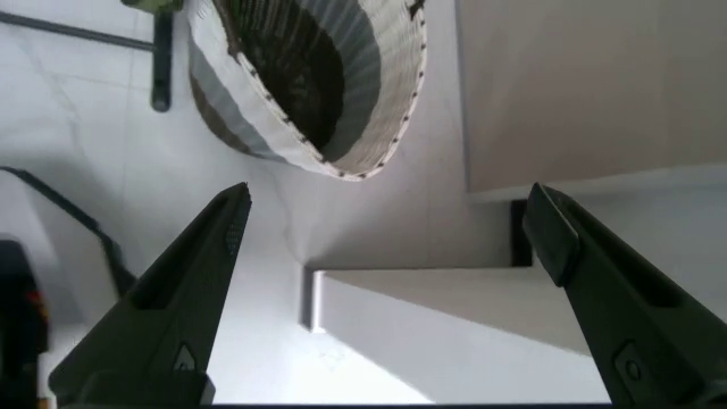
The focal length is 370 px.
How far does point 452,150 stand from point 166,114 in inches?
32.57

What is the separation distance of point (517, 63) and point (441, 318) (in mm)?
869

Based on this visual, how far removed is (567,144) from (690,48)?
0.297 metres

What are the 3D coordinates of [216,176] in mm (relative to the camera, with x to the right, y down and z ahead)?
(-342, -70, 876)

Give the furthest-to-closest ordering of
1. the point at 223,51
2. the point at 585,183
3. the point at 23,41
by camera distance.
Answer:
the point at 585,183
the point at 23,41
the point at 223,51

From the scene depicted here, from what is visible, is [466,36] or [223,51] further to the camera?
[466,36]

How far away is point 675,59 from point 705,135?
6.78 inches

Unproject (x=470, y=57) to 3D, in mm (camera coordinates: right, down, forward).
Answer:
(358, -484, 1193)

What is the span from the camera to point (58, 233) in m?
0.534

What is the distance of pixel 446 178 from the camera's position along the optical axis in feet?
3.892

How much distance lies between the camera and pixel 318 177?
99.5 centimetres

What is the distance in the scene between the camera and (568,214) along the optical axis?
17.4 cm

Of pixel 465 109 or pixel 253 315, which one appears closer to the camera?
pixel 253 315

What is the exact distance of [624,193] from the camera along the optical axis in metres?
0.863

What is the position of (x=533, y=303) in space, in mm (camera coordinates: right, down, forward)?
(268, 151, 570)

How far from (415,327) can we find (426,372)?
6.1 centimetres

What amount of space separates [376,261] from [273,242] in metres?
0.304

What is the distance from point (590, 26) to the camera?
0.895 metres

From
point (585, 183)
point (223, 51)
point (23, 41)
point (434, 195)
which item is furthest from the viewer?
point (434, 195)

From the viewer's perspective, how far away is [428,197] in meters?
1.154

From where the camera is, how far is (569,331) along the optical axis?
0.409 m

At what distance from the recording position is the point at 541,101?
3.294 feet

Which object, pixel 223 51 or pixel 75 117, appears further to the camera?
pixel 75 117
